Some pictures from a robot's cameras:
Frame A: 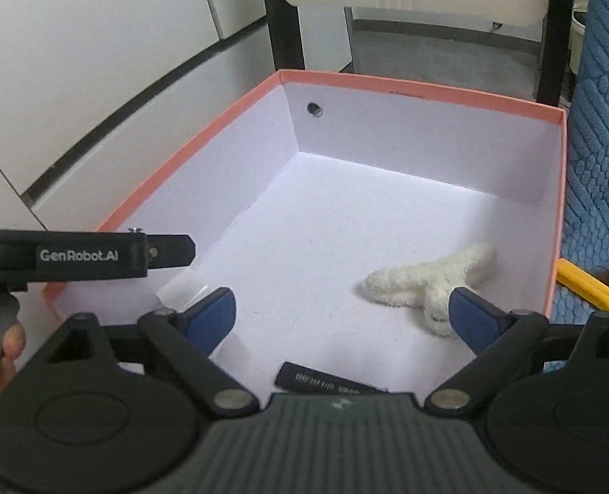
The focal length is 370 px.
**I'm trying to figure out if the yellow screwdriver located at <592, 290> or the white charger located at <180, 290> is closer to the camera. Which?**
the yellow screwdriver

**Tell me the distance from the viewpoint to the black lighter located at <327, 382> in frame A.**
26.5 cm

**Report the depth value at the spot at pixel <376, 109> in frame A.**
35.1 cm

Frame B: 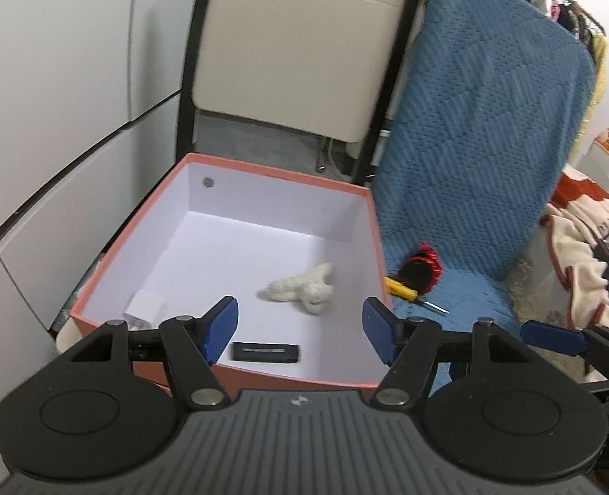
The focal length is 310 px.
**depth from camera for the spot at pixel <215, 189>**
51.6 cm

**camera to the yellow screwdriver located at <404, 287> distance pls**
49.3 cm

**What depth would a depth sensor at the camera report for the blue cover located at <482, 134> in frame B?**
43.1 cm

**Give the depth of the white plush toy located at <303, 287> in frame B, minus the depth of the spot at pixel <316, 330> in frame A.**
12.6 cm

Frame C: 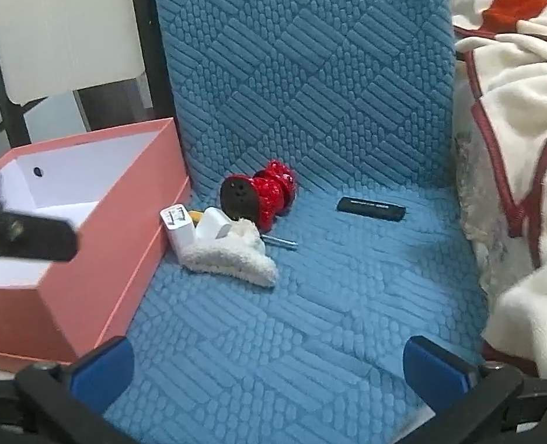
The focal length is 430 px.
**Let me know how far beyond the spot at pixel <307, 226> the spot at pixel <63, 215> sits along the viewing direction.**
12.0 cm

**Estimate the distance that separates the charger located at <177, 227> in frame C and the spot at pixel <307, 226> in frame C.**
15.2 cm

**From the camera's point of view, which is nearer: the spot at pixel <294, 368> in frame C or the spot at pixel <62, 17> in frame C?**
the spot at pixel <294, 368> in frame C

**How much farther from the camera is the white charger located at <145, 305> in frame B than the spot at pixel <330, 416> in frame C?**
5.6 cm

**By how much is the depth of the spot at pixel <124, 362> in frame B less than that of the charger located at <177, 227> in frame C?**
39.6 cm

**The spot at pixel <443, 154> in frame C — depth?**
51.2 cm

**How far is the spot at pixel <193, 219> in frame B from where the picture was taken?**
53.1 cm

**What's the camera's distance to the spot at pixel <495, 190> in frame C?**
38.8 cm

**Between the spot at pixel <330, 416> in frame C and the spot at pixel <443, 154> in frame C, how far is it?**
35.8 cm

